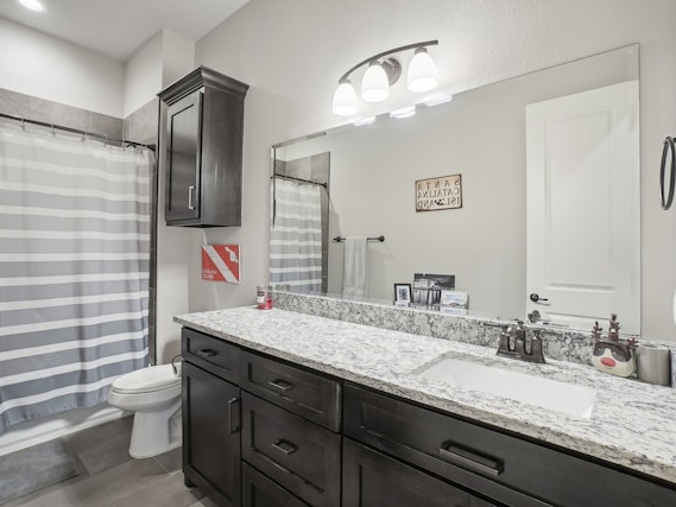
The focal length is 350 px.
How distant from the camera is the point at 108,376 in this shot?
2439 mm

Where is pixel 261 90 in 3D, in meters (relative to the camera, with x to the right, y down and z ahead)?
(-0.48, -1.03, 2.25)

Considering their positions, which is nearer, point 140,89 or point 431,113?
point 431,113

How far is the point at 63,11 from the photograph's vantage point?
7.83ft

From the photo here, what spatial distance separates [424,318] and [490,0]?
126 cm

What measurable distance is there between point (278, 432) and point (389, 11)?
6.08ft

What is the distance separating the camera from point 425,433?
0.88m

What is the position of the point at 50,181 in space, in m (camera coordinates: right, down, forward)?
(-1.82, -0.46, 2.25)

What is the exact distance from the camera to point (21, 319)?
212 centimetres

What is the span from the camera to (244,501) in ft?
4.55

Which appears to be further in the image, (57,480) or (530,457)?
(57,480)

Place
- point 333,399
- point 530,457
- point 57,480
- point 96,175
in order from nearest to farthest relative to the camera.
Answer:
point 530,457 < point 333,399 < point 57,480 < point 96,175

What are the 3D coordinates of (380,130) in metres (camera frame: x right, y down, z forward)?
(0.20, -0.59, 1.68)

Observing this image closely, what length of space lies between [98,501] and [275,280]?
1378mm

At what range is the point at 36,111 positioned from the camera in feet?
8.63

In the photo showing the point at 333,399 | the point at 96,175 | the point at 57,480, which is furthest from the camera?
the point at 96,175

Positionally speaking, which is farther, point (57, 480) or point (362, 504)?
point (57, 480)

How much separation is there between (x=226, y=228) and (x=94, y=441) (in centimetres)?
161

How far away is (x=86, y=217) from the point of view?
2374 mm

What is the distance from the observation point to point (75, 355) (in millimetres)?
2312

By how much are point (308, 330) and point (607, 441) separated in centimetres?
109

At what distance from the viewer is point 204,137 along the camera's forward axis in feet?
7.11

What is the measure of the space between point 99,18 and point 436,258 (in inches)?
112
